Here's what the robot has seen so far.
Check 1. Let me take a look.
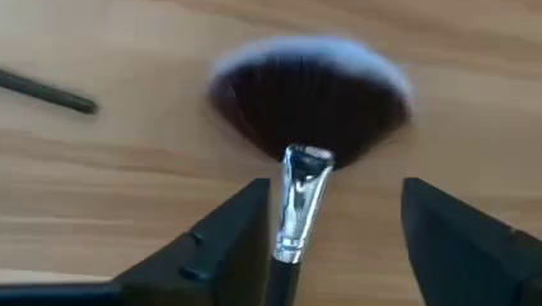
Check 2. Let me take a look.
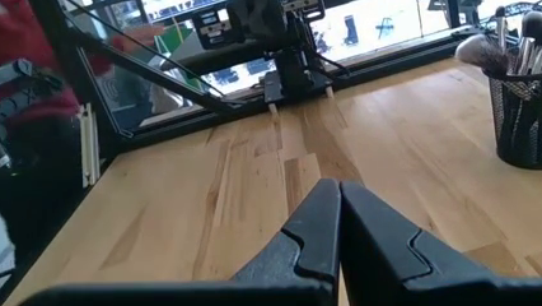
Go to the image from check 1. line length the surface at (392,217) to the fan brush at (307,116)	6.0cm.
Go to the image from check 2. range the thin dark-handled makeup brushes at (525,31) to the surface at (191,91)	55.7cm.
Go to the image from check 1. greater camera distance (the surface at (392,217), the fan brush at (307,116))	The surface at (392,217).
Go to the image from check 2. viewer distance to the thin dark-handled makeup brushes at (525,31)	36.3cm.
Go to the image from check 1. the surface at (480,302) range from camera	6.9cm.
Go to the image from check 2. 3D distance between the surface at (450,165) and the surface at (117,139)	58.3cm.
